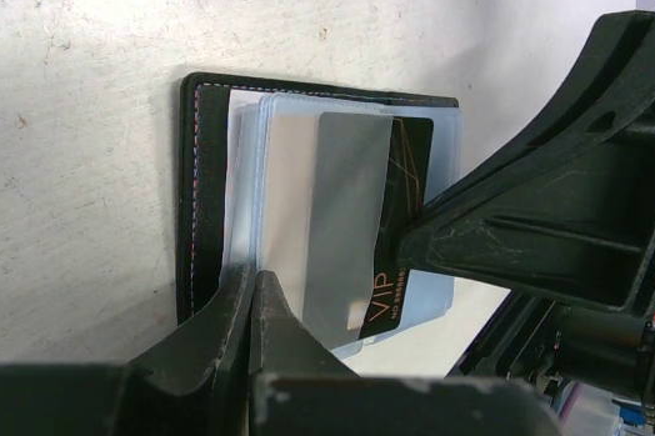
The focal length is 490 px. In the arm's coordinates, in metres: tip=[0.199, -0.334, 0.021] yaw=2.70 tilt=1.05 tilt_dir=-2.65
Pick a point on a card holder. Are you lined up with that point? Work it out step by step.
Card holder: at (205, 91)
Spot straight below the gripper: (237, 275)
Offset right in the picture ~ -0.020 m
Offset up in the picture ~ 0.054 m
Picture right, in the arm's axes = (cos(yaw), sin(yaw)) = (cos(2.70), sin(2.70)) = (-0.904, 0.427)
Picture up, in the arm's axes = (-sin(yaw), cos(yaw)) = (-0.427, -0.904)
Move = offset right * picture right + offset up * picture up = -0.020 * (-0.904, 0.427) + 0.054 * (-0.427, -0.904) = (-0.005, -0.057) m
New position = tip + move = (0.199, -0.334) + (-0.005, -0.057) = (0.194, -0.391) m
Distance to move = sqrt((-0.005)**2 + (-0.057)**2) = 0.057 m
Lined up (within 0.02 m)? 0.057 >= 0.02, so no
